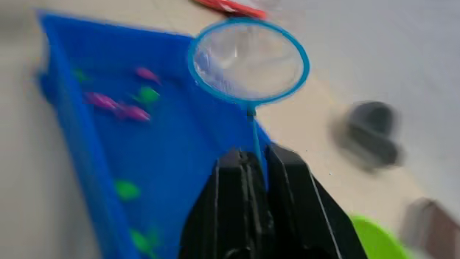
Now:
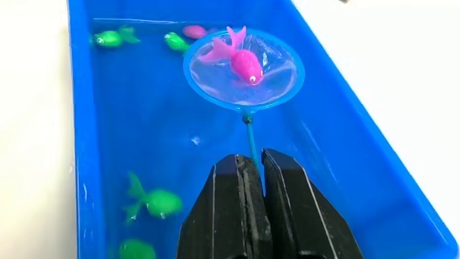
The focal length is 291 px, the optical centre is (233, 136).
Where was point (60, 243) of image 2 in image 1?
[37, 242]
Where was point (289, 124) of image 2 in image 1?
[206, 143]
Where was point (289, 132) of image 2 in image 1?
[206, 149]
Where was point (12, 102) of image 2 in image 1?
out of view
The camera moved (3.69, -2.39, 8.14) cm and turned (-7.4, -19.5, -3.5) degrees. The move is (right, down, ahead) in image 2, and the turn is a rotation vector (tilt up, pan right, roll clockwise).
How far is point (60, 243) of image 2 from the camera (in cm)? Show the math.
In image 1: (37, 242)
Lens distortion: small
With the camera's turn undone = (37, 242) rotated by (7.4, 19.5, 3.5) degrees = (158, 182)
Disparity in x = 158 - 60 = 98 px
Pixels from centre = 158 - 233 = -75 px
Depth = (focal length * move right - pixels from centre * move ahead) / disparity = (291 * 3.69 - (-75) * 8.14) / 98 = (1073.79 - (-610.5)) / 98 = 1684.29 / 98 = 17.2 cm
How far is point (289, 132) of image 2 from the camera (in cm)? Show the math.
In image 1: (206, 149)
Lens distortion: small
With the camera's turn undone = (206, 149) rotated by (7.4, 19.5, 3.5) degrees = (307, 112)
Disparity in y = 112 - 132 = -20 px
Pixels from centre = 112 - 136 = -24 px
Depth = (focal length * move down - pixels from centre * move ahead) / disparity = (291 * (-2.39) - (-24) * 8.14) / (-20) = (-695.49 - (-195.36)) / (-20) = -500.13 / (-20) = 25.0 cm
